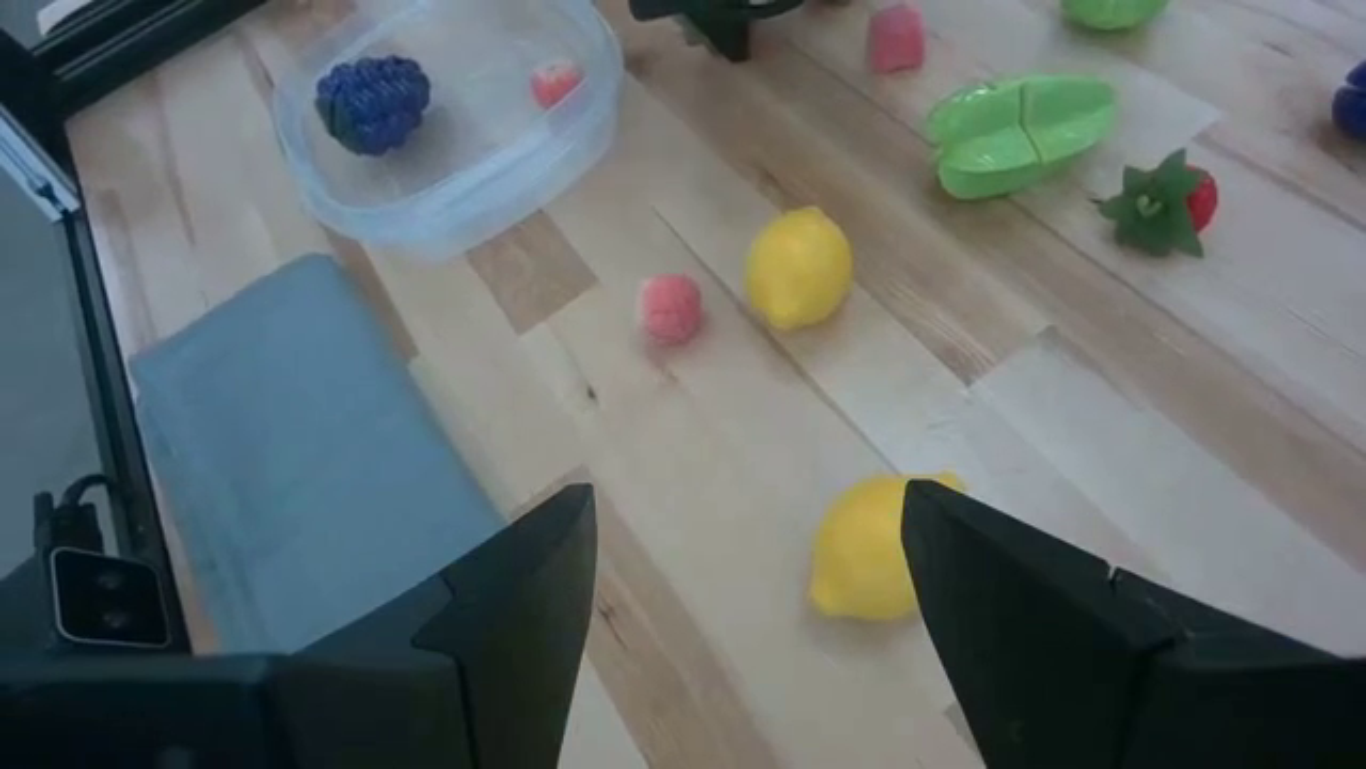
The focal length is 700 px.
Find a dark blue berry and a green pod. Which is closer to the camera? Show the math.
Dark blue berry: at (372, 99), depth ~ 36.6 cm
Green pod: at (1012, 127), depth ~ 27.9 cm
Compare the depths: 27.9 < 36.6
Closer: green pod
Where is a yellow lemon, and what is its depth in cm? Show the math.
Pixel: (799, 276)
Edge pixels: (757, 311), (840, 228)
Span in the image = sqrt((840 - 757)**2 + (311 - 228)**2) = 117 px
Real span ~ 4.7 cm
Depth = focal length * real span / span in the image = 700 * 4.7 / 117 = 28.1 cm
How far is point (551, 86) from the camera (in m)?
0.368
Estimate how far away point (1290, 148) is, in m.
0.287
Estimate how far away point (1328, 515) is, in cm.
22.5
